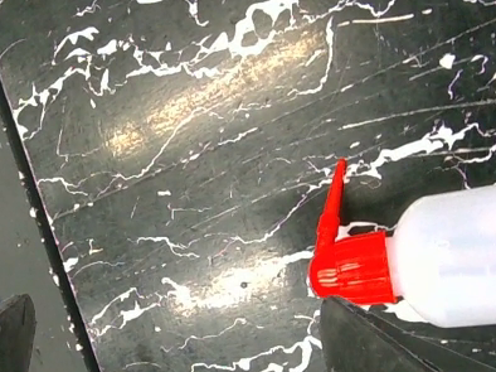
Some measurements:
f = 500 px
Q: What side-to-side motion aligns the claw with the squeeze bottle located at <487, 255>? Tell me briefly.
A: For the squeeze bottle located at <487, 255>: 12.4 centimeters right.
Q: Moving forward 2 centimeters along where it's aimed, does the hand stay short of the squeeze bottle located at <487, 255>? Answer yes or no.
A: yes
